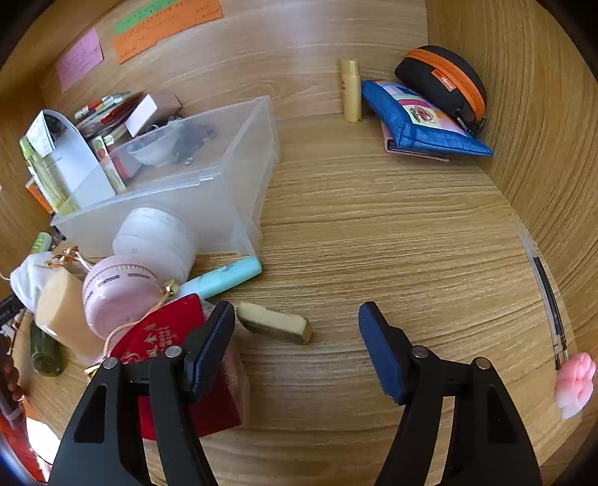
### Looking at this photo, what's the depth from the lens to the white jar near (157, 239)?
5 inches

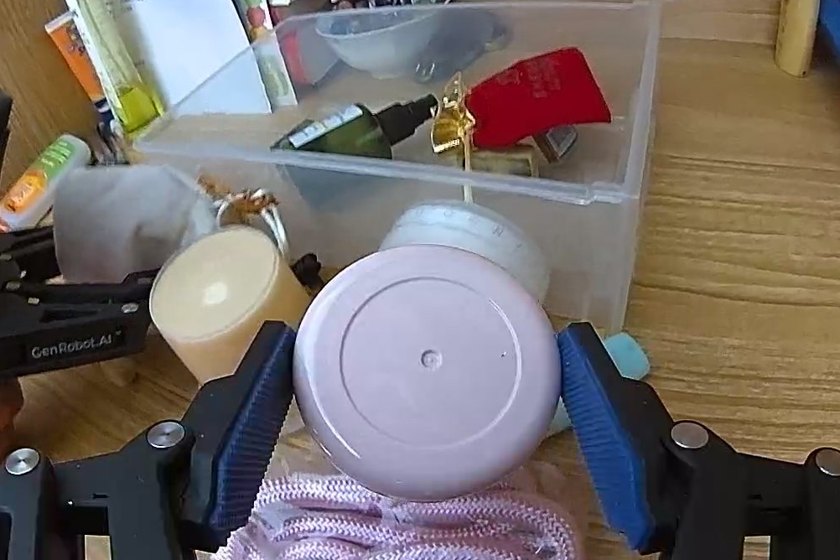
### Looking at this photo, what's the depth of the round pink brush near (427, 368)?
4 inches

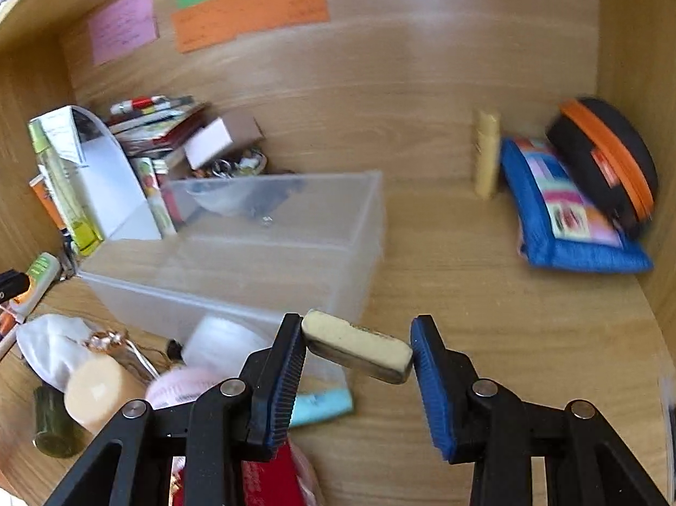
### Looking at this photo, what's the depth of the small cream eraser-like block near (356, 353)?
4 inches

